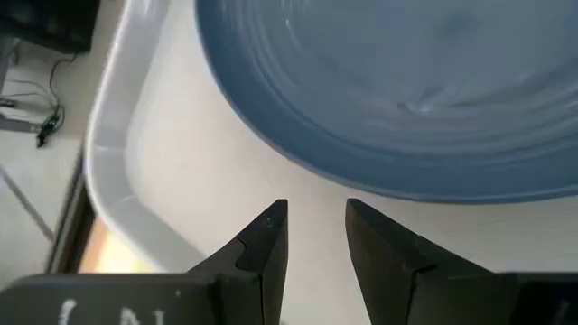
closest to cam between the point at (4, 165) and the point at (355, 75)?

The nearer one is the point at (355, 75).

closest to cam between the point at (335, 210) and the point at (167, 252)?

The nearer one is the point at (335, 210).

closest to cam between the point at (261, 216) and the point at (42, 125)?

The nearer one is the point at (261, 216).

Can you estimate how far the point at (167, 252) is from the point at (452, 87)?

I'd say 19.9 cm.

